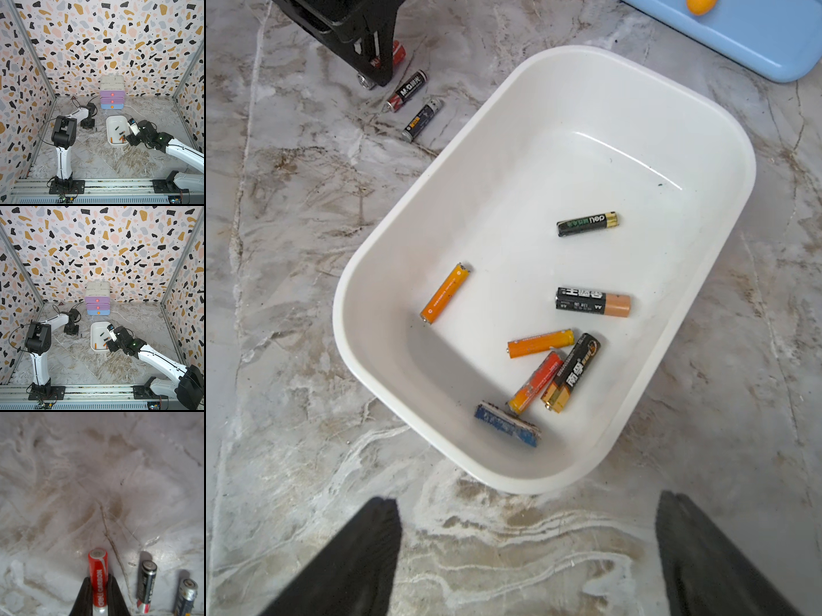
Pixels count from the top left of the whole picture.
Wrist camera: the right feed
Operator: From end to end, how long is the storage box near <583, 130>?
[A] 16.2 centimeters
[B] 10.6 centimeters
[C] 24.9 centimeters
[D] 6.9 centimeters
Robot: C
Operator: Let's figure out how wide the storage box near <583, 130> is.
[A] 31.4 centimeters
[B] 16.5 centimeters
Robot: B
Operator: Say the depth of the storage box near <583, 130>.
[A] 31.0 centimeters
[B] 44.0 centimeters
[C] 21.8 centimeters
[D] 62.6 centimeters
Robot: A
